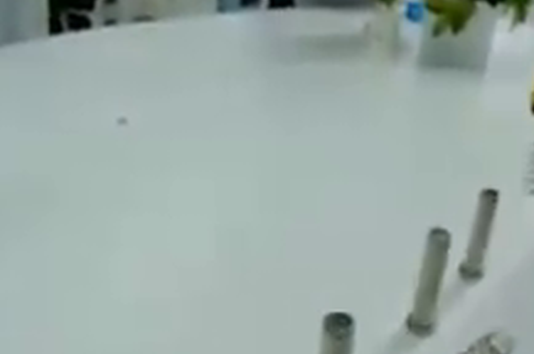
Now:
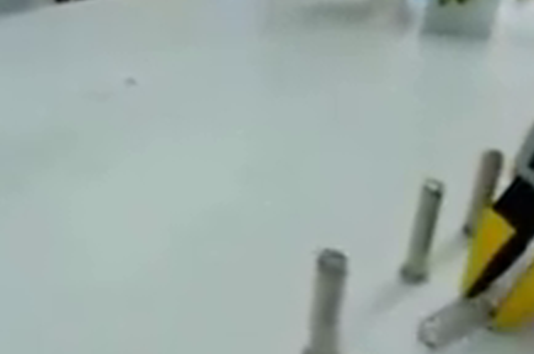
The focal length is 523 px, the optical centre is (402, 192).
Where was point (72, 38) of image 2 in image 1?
[67, 71]
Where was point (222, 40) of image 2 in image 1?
[216, 76]
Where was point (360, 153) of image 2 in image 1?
[360, 195]
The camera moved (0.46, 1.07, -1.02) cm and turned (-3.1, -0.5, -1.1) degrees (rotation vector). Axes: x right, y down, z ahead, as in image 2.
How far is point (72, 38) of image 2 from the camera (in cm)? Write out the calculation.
In image 1: (67, 71)
Lens distortion: too large to triangulate
Estimated depth ≈ 63.4 cm
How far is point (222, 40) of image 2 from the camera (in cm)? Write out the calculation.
In image 1: (216, 76)
Lens distortion: too large to triangulate
Estimated depth ≈ 68.6 cm
